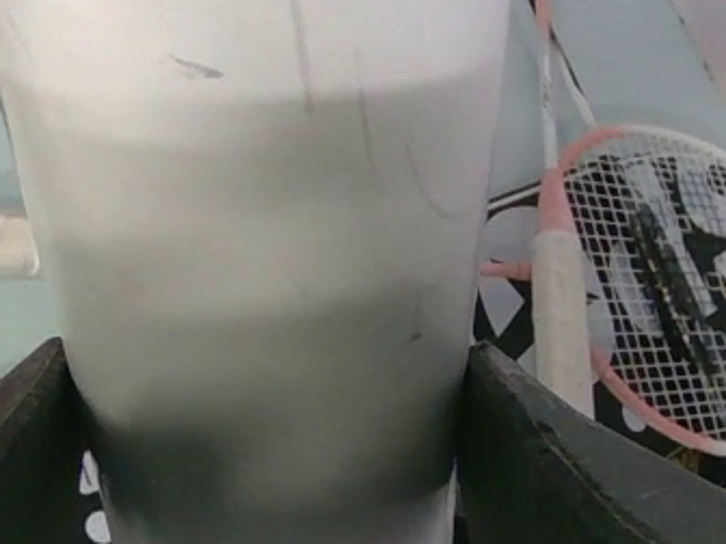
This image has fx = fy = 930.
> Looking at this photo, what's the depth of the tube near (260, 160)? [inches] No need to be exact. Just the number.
4
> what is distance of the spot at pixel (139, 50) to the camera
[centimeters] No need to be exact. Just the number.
8
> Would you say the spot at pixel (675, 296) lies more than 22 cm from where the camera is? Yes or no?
yes
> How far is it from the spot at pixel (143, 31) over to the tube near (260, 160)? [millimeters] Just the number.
17
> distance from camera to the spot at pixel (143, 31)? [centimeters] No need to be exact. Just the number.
8
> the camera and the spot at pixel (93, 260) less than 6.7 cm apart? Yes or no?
no
